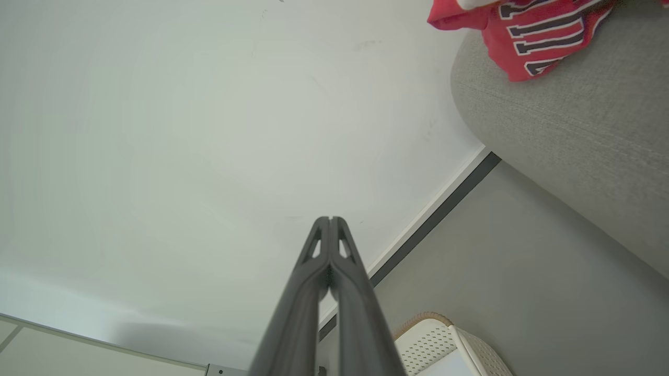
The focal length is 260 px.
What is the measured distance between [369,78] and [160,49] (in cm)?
39.2

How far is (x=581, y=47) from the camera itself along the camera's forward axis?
6.93 inches

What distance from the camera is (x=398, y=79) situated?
1.658 ft

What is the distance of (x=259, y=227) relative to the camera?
68.2 centimetres

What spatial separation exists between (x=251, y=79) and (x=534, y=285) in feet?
2.160

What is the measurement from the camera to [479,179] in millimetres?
633

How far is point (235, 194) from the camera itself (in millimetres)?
624

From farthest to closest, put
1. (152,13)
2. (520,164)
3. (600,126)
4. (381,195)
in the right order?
(381,195)
(152,13)
(520,164)
(600,126)

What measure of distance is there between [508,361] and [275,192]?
0.583 meters

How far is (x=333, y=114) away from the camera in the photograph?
534 millimetres

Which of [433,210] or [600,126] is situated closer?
[600,126]

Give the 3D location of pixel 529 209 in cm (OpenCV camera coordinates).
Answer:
(41.0, 0.2, 51.9)

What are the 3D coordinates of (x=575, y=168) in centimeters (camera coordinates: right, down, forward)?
(20.3, -3.3, 20.5)

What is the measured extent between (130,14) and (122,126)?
0.699ft

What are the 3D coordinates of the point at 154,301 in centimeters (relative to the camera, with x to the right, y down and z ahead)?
(-58.3, 30.4, 81.6)

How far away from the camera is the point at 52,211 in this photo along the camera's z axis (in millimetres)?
614

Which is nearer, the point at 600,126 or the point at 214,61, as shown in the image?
the point at 600,126

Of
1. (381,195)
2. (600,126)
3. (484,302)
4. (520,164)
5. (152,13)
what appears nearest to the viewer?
(600,126)

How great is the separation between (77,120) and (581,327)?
0.991 m

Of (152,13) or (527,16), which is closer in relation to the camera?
(527,16)

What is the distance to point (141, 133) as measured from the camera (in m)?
0.532

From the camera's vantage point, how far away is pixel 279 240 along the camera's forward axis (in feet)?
2.321

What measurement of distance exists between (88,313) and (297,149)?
940mm
